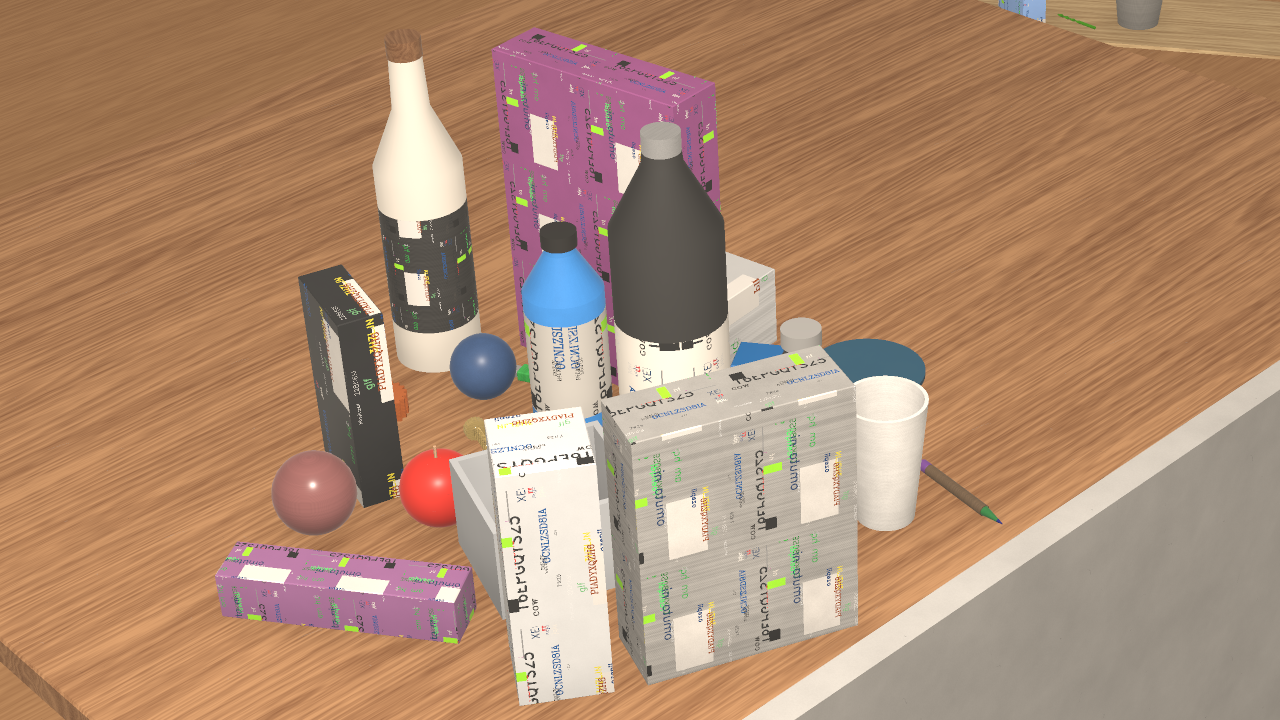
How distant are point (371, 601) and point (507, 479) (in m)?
0.220

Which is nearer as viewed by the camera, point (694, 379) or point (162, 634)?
point (694, 379)

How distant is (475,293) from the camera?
2.026 metres

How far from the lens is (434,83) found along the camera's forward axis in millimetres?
2534

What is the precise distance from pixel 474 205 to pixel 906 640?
110.5 centimetres

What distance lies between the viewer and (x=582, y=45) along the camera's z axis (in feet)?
6.249

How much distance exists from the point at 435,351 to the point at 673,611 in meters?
0.473

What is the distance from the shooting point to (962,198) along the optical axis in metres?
2.246

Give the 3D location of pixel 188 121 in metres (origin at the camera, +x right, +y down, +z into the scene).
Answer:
(-0.784, -0.414, 4.053)

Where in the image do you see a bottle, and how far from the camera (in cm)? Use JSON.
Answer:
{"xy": [423, 218], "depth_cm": 195.1}

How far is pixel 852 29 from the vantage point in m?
2.592

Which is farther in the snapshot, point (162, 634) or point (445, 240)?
point (445, 240)

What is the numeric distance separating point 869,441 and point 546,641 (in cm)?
30.1

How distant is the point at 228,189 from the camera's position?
92.48 inches

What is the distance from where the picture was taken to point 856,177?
2.295 m

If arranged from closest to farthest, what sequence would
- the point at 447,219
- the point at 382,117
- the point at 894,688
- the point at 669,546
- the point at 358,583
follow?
1. the point at 894,688
2. the point at 669,546
3. the point at 358,583
4. the point at 447,219
5. the point at 382,117

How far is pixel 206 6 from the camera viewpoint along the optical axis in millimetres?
4482

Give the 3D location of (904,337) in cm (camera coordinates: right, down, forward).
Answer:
(23.1, -2.0, 203.7)
